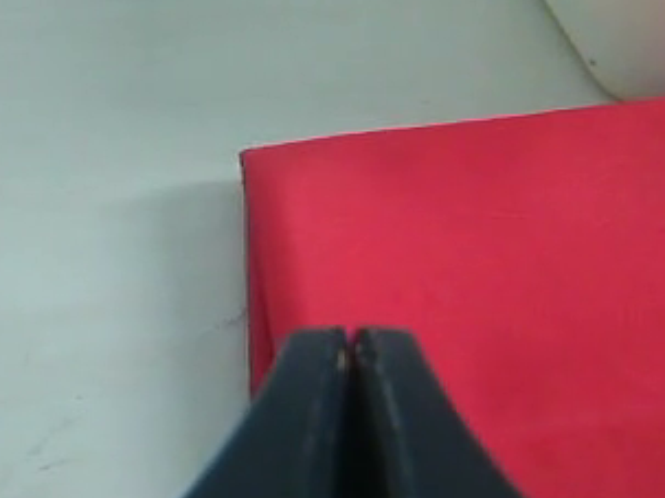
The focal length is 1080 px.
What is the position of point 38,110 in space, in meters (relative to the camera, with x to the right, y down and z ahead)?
(-0.135, -0.064, 0.496)

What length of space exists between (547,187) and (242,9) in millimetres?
224

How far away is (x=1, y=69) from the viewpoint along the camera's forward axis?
52.5cm

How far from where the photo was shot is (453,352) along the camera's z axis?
0.355 metres

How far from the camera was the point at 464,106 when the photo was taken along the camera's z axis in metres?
0.478

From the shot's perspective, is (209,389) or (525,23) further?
(525,23)

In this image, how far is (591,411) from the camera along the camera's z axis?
0.339 m

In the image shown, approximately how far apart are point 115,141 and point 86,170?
22 mm

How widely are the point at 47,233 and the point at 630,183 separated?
0.740 feet

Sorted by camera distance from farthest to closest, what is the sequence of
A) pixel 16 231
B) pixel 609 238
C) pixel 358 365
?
pixel 16 231 → pixel 609 238 → pixel 358 365

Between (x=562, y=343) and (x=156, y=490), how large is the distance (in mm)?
135

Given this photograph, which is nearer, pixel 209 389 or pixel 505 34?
pixel 209 389

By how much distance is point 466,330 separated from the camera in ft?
1.183

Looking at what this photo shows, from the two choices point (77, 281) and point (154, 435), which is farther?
point (77, 281)

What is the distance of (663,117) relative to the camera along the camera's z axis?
1.408ft

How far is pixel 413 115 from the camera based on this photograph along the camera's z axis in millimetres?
476

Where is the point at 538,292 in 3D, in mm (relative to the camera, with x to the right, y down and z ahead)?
(70, 15, 371)

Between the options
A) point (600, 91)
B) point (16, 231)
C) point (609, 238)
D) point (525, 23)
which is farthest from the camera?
point (525, 23)

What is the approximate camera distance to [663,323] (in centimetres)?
36.1

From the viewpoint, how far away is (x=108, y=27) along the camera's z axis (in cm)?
55.2

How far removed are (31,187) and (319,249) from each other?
138 millimetres

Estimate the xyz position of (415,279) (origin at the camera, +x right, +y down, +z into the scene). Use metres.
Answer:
(0.029, 0.010, 0.377)

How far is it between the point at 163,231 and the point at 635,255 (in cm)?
17.8
